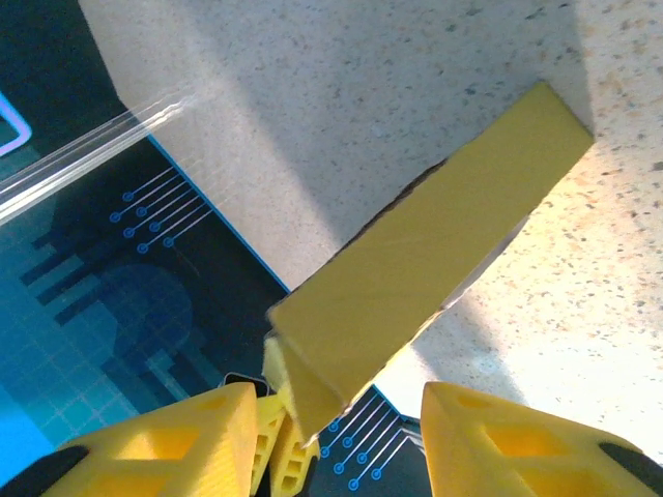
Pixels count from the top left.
For alignment with the box at (435, 259), how should the TCP move sideways and vertically in the tool frame, in meters? Use signs: + is right and up.

(0.028, 0.019)

remaining fingertip advance to the box at (435, 259), in meters?

0.036

